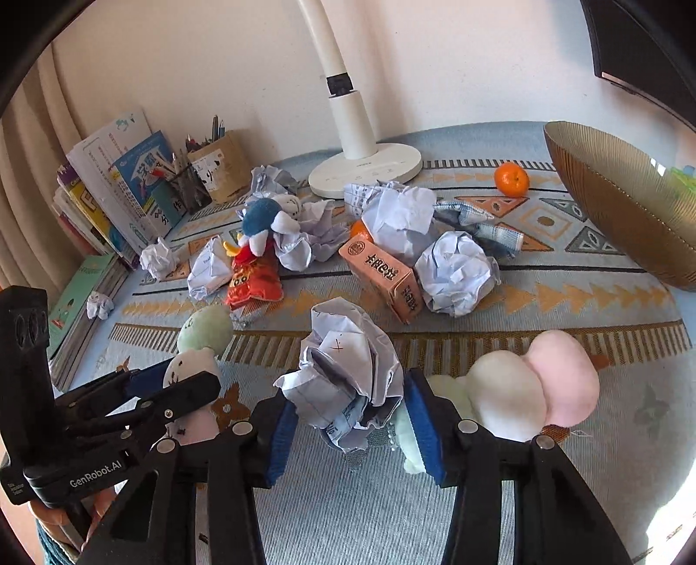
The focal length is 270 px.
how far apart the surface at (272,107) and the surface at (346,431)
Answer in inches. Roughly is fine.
19

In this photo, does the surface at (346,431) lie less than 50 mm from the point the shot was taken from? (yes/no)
no

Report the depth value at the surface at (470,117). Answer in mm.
312

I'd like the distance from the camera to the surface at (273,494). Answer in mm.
127

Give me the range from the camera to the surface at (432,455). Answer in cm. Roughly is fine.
7

